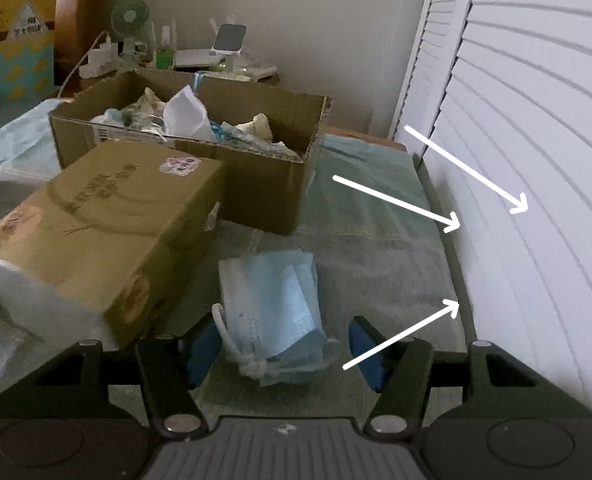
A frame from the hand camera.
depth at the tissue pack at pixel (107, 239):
0.14 m
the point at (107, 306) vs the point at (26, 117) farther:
the point at (26, 117)
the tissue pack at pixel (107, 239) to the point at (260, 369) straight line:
0.09 m
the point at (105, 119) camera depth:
0.24 m
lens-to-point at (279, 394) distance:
0.16 m
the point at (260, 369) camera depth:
0.13 m
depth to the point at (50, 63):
0.65 m
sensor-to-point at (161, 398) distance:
0.06 m
